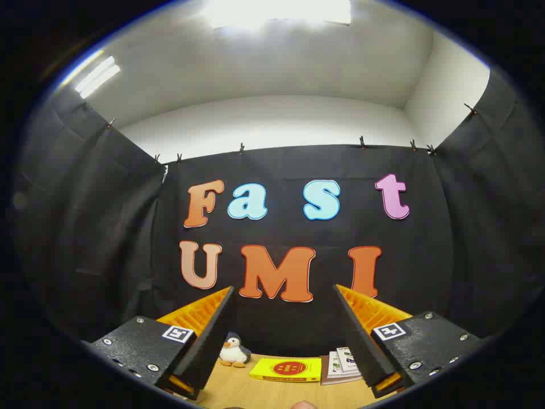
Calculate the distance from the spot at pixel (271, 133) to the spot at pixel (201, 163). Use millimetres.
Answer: 708 mm
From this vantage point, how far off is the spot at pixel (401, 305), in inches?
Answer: 22.1 in
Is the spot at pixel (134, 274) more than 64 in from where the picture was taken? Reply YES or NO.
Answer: NO
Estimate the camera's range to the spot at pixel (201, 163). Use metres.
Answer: 1.286 m
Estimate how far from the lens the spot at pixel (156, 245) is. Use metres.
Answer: 1.107 m
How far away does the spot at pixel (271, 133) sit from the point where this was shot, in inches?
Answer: 62.5 in
